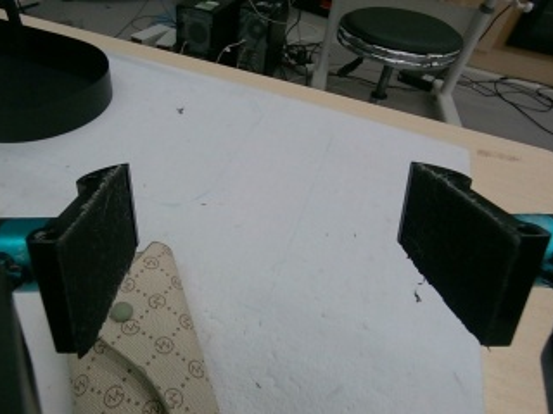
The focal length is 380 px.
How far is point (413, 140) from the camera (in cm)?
37.1
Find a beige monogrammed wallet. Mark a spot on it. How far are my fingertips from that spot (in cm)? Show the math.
Where the fingertips would meet: pixel (267, 228), depth ~ 11.2 cm
Beige monogrammed wallet: pixel (140, 375), depth ~ 16.3 cm
Forward = object depth - fingertip depth = 16.3 - 11.2 = 5.1 cm
Right of the fingertips ~ -5.1 cm
Down from the fingertips ~ 6.7 cm
Straight-line distance = sqrt(forward**2 + right**2 + down**2) = sqrt(5.1**2 + (-5.1)**2 + 6.7**2) = 9.8 cm
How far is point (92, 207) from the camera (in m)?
0.08
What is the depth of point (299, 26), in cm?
234.9
